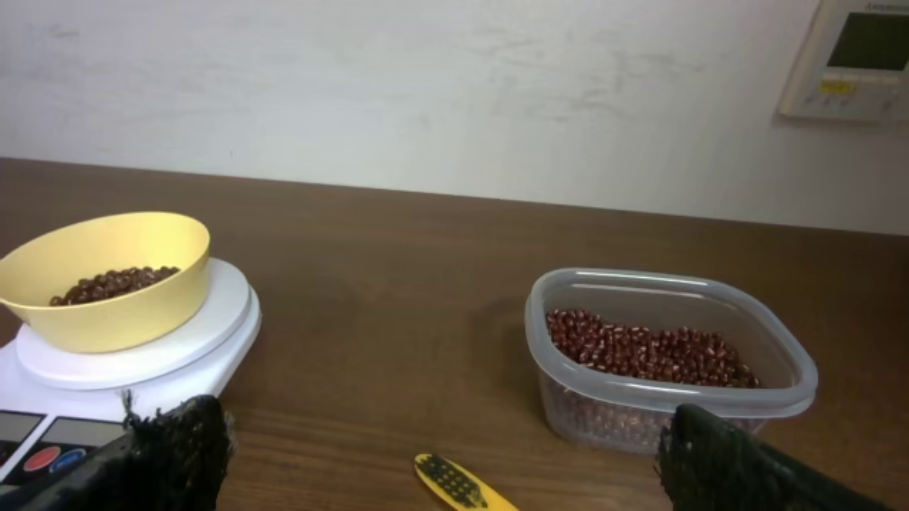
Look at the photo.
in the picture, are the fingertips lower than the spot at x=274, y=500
No.

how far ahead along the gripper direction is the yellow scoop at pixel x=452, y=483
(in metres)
0.107 m.

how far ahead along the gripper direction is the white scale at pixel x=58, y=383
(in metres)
0.143 m.

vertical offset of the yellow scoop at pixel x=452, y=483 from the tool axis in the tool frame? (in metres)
0.149 m down.

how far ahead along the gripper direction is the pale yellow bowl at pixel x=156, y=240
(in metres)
0.253 m.

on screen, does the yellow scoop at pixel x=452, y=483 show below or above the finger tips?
Below.

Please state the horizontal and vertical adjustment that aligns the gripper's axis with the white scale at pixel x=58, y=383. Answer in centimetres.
23.6 cm to the left / 11.3 cm down.

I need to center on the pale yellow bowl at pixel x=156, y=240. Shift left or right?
Left.

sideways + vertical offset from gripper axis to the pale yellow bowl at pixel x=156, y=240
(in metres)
0.229 m to the left / 0.066 m down.

